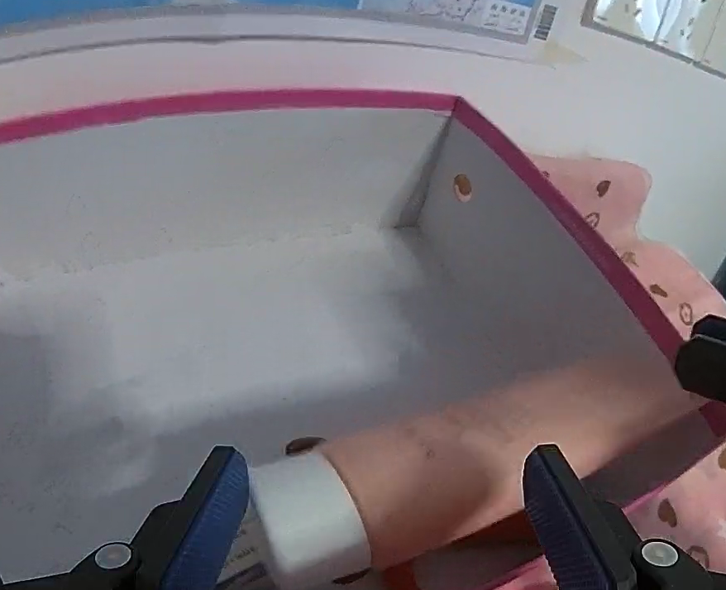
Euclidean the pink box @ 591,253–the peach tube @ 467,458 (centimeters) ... 14
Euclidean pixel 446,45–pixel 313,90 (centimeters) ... 11
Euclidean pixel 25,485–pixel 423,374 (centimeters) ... 21
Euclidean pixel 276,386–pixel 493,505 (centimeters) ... 14
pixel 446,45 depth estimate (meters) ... 0.31
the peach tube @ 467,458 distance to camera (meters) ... 0.13
